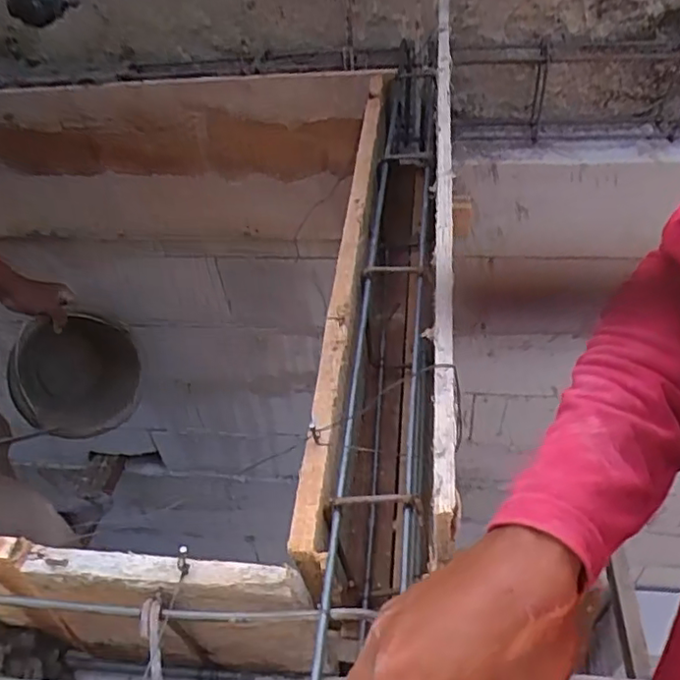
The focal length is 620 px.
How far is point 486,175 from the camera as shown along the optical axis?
3.520 feet

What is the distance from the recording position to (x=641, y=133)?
1.06m

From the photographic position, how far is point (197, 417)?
5.375 feet

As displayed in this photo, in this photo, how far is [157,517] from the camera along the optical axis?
210.0 centimetres

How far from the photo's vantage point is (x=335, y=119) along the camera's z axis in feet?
3.35

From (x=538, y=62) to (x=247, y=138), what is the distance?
1.642 feet

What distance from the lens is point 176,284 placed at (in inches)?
51.60

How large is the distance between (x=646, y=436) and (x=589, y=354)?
0.07 metres

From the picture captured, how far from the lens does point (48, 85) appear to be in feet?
3.44

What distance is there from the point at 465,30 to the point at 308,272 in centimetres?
52.5

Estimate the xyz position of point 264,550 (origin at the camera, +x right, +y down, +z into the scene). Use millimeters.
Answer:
(-265, 743, 2181)

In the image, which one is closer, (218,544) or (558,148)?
(558,148)

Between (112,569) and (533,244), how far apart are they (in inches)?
37.25

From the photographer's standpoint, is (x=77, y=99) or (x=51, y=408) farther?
(x=51, y=408)

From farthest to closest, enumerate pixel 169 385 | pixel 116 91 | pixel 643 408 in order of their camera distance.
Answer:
pixel 169 385 > pixel 116 91 > pixel 643 408

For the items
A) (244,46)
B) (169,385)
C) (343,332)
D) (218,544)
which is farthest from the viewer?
(218,544)

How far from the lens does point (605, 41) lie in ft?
3.38

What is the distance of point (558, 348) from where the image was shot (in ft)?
4.41

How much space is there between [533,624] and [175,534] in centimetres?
213.1

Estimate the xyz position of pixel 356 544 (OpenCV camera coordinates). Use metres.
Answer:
(0.016, 0.200, 0.604)

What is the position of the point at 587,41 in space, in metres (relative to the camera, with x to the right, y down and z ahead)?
(0.409, -0.493, 1.023)

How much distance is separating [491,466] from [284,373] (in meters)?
0.65

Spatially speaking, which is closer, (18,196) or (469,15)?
(469,15)
